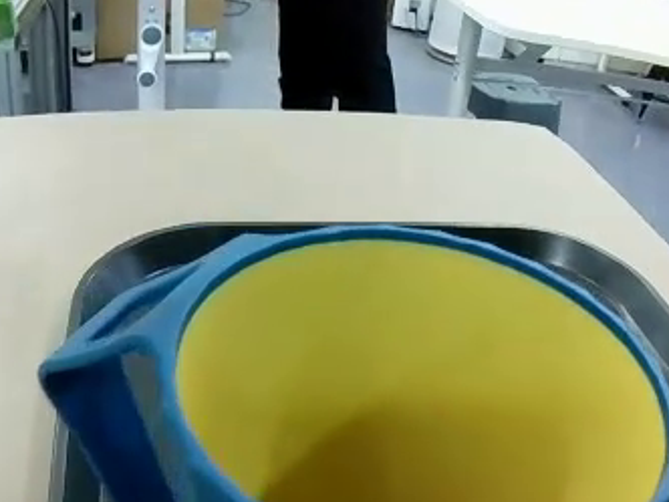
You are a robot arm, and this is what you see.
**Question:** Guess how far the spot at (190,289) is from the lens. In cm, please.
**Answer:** That's 11.4 cm.

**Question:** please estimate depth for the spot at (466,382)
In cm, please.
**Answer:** It's 13.6 cm away.

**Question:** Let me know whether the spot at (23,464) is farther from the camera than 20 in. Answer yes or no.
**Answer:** No.

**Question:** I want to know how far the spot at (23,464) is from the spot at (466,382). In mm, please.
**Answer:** About 166 mm, straight-line.

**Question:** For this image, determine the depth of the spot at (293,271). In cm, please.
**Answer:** 13.0 cm from the camera.

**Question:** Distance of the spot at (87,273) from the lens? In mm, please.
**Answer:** Close to 294 mm.

